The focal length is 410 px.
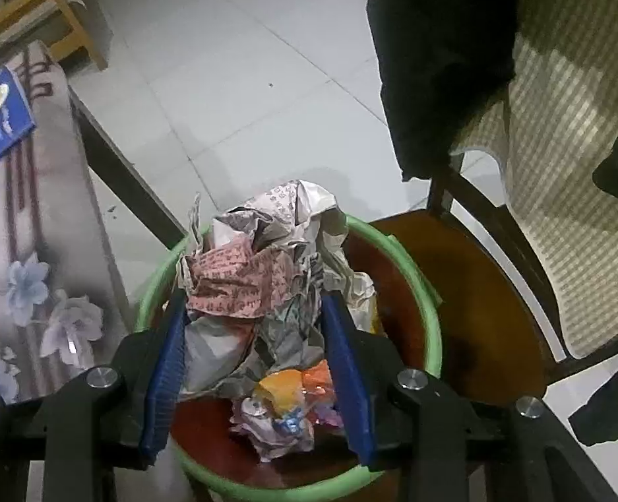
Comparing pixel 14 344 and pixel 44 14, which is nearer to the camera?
pixel 14 344

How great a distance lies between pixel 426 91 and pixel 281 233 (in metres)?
0.33

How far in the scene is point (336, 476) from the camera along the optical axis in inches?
9.56

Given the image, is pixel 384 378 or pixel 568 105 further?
pixel 568 105

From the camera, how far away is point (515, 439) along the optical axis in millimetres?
68

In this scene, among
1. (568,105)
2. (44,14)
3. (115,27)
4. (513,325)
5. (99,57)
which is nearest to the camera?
(568,105)

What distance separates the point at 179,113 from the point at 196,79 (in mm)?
196

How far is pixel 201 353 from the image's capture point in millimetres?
118

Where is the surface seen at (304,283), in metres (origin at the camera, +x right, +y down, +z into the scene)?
(-0.001, 0.010, 0.127)

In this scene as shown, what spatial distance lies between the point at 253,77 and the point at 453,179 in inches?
45.57

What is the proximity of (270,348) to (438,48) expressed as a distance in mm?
319

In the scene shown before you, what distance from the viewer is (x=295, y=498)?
23.6cm

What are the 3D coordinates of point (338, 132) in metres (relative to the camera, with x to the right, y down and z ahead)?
(0.101, -0.377, 1.269)

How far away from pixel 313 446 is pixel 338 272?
8.66 inches

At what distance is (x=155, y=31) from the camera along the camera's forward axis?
71.48 inches

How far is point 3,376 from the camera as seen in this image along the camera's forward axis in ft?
0.78

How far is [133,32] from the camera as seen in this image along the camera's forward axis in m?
1.87

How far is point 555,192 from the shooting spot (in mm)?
374

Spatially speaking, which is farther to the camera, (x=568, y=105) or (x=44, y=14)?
(x=44, y=14)

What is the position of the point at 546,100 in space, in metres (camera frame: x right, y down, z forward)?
(0.235, -0.134, 0.324)

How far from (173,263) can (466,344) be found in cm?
40.4

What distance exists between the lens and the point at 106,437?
64mm

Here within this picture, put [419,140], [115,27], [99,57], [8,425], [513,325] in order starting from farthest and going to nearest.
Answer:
[115,27] > [99,57] > [513,325] > [419,140] > [8,425]
